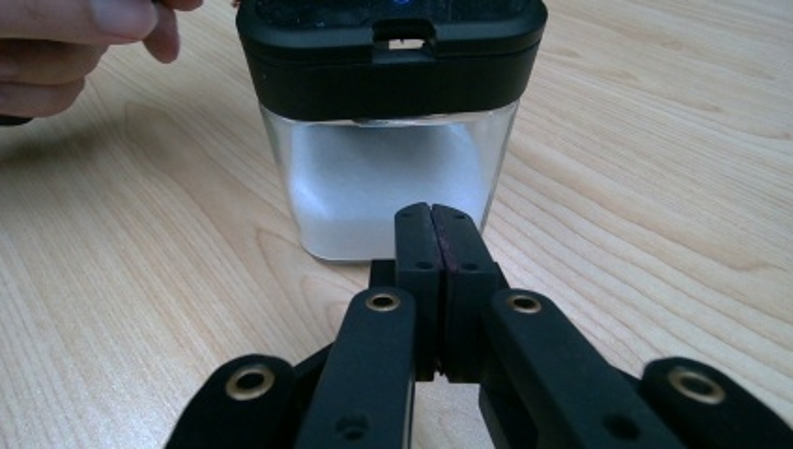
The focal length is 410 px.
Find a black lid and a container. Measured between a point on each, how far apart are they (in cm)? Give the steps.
Black lid: pixel (331, 72), depth ≈ 8.9 cm
Container: pixel (389, 79), depth ≈ 9.1 cm
Gap in the image plane ≈ 1.3 cm
Depth gap = 9.1 - 8.9 = 0.2 cm
Distance = √(gap in the image plane² + depth gap²) = √(1.3² + 0.2²) = 1.3 cm
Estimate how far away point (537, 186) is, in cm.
17.9
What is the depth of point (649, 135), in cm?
20.3
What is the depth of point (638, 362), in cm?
12.8
